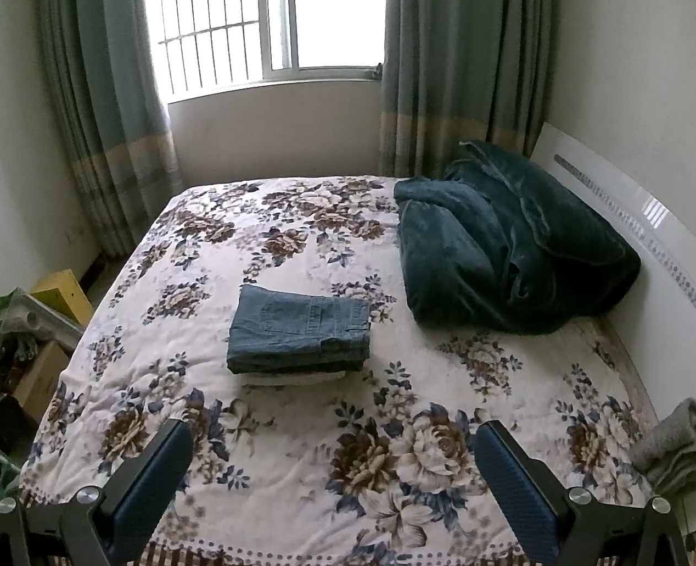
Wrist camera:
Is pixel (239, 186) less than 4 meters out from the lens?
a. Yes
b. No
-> a. Yes
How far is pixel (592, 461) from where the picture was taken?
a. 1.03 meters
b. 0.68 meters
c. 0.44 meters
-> b. 0.68 meters
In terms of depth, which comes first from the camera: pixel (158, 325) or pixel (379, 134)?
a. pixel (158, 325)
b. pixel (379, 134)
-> a. pixel (158, 325)
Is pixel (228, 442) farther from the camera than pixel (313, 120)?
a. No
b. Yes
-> a. No
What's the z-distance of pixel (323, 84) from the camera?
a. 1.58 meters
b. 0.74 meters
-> a. 1.58 meters
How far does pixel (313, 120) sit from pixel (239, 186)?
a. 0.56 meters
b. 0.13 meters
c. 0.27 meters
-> a. 0.56 meters
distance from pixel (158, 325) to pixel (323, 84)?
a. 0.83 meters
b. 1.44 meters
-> b. 1.44 meters
